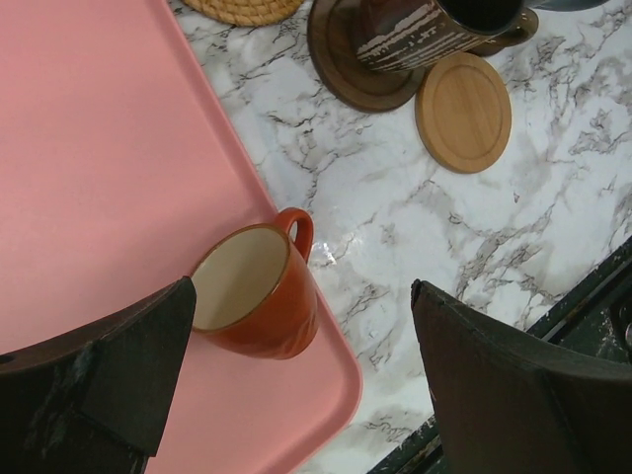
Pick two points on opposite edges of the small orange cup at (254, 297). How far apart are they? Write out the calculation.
Physical span: about 6.7 cm
Edge pixels: (251, 226), (257, 357)
Apparent span = sqrt((257 - 251)^2 + (357 - 226)^2) = 131 px
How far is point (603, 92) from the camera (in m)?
0.36
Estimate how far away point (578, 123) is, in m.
0.35
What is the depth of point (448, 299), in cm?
12.1
